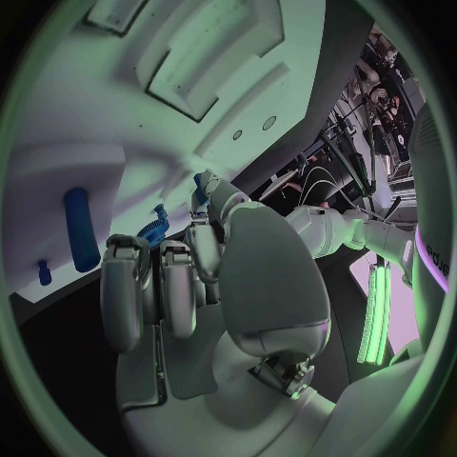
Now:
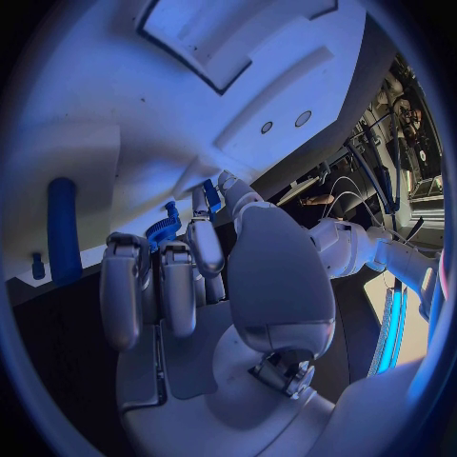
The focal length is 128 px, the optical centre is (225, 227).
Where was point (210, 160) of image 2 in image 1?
[193, 165]
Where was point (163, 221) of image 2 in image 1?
[153, 223]
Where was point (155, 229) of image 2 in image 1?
[146, 231]
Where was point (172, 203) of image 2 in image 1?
[161, 205]
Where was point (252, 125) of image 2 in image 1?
[225, 135]
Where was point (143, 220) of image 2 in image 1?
[136, 222]
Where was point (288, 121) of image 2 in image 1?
[256, 127]
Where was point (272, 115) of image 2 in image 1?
[241, 125]
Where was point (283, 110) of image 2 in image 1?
[250, 120]
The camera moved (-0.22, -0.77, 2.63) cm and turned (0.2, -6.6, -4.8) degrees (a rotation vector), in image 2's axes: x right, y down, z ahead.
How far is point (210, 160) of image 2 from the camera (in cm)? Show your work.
Same point in image 1: (193, 165)
Lens distortion: too large to triangulate
Depth ≈ 11.4 cm
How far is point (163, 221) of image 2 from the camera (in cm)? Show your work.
Same point in image 1: (153, 223)
Lens distortion: too large to triangulate
Depth ≈ 17.9 cm
